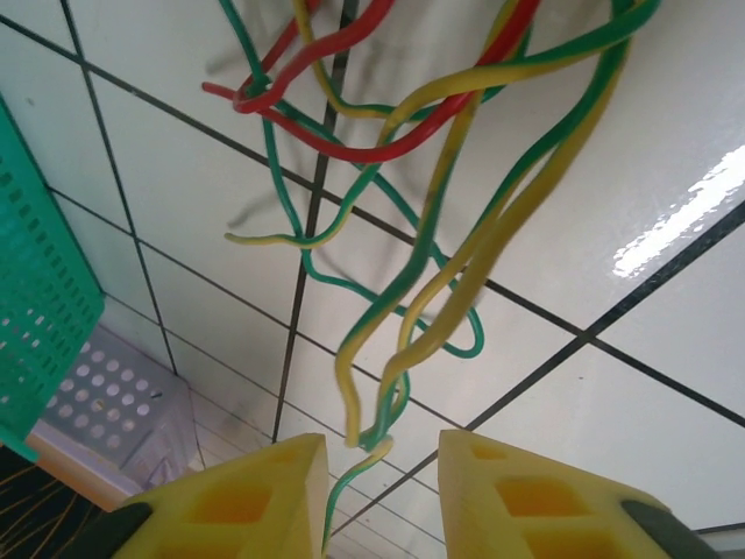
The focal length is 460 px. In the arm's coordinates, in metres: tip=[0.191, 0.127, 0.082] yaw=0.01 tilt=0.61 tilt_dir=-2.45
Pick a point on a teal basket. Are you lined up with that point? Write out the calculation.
Teal basket: at (50, 291)
Spot straight below the gripper: (495, 237)
Gap right in the image ≈ -0.239 m
Gap up in the image ≈ -0.105 m
Image right, in the arm's axes = (cos(yaw), sin(yaw)) = (cos(0.01), sin(0.01)) = (1.000, 0.010)
Image up, in the arm's axes = (-sin(yaw), cos(yaw)) = (-0.010, 1.000)
Move = gap right × image right + gap up × image up = -0.239 × (1.000, 0.010) + (-0.105) × (-0.010, 1.000) = (-0.238, -0.107) m
Goal = tip + move = (0.191, 0.127) + (-0.238, -0.107) = (-0.047, 0.020) m
Length of the move = √((-0.238)² + (-0.107)²) = 0.261 m
Lined up (within 0.02 m)? 0.261 ≥ 0.02, so no
